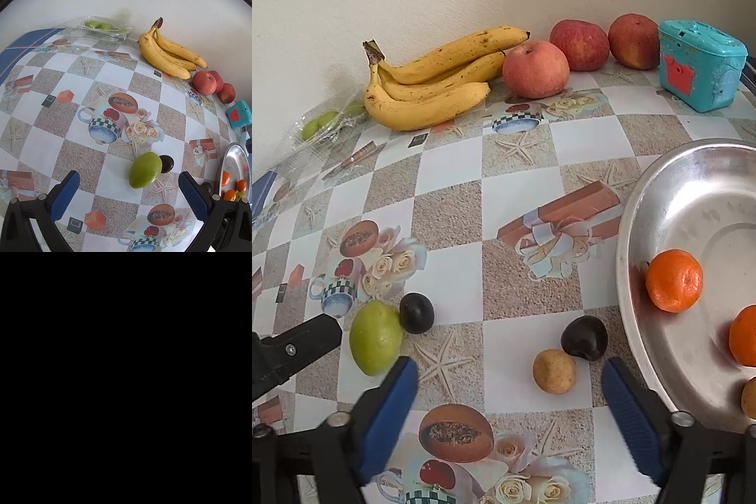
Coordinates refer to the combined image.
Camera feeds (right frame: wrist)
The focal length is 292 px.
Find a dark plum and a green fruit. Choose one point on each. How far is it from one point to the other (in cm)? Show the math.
Dark plum: at (417, 313), depth: about 18.4 cm
Green fruit: at (376, 337), depth: about 17.5 cm
Gap across the image: about 3.1 cm
Depth gap = 18.4 - 17.5 = 0.9 cm
Total distance = sqrt(gap across the image^2 + depth gap^2) = sqrt(3.1^2 + 0.9^2) = 3.2 cm
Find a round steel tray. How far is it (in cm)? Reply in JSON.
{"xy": [746, 186], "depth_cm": 16.7}
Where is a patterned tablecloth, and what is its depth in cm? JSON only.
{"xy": [519, 186], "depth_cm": 22.5}
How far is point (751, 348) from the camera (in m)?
0.12
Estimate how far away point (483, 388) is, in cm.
17.6
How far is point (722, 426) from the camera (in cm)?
11.9
